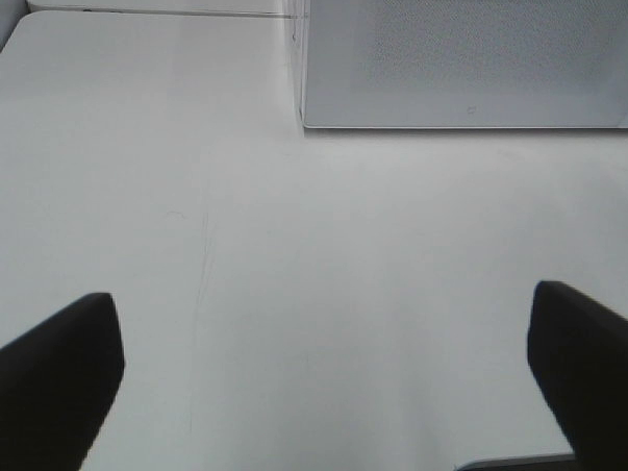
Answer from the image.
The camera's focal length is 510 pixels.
Input: Which direction and how far sideways to align the fingertips with the boxy white microwave oven?
[1] 7.0 cm to the left
[2] 7.0 cm to the right
Output: [2] 7.0 cm to the right
Input: How far does the arm still need to advance before the fingertips are even with the boxy white microwave oven?
[1] 38.8 cm
[2] 69.3 cm
Output: [1] 38.8 cm
Input: Please tell me if, in the camera image, the end effector must shift up or down to be aimed at the boxy white microwave oven.
[1] down
[2] up
Output: [2] up
